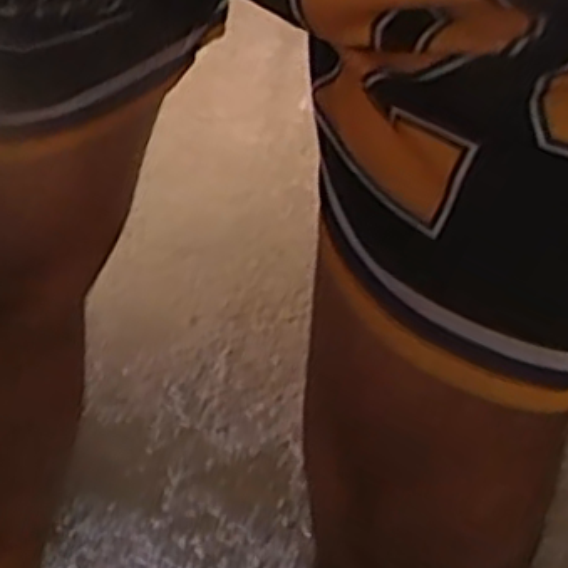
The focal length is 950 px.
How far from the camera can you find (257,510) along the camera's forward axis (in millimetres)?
1051

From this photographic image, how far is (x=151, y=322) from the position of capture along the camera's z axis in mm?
1325

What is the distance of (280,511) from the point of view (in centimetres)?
104.8

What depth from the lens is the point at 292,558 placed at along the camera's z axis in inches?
38.84

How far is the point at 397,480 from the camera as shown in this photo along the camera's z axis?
413 mm

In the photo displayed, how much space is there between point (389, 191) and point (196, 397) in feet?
2.734

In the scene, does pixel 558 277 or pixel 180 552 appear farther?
pixel 180 552

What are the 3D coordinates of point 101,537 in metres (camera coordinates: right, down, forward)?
(-0.192, 0.265, 0.970)

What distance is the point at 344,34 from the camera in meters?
0.380

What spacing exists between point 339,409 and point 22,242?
0.187 m

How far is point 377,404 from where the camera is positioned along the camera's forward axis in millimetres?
411

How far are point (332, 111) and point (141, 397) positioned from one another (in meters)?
0.812

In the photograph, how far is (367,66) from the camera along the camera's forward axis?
1.242 feet

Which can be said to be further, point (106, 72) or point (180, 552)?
point (180, 552)

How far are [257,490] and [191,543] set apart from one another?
0.395 ft

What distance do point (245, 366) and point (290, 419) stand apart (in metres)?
0.117

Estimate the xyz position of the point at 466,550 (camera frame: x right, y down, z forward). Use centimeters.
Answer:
(8.1, 11.8, 41.9)

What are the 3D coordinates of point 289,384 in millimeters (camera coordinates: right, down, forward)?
(6, 132, 1242)

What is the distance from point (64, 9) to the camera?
0.436 metres

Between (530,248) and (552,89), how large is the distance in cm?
12.9
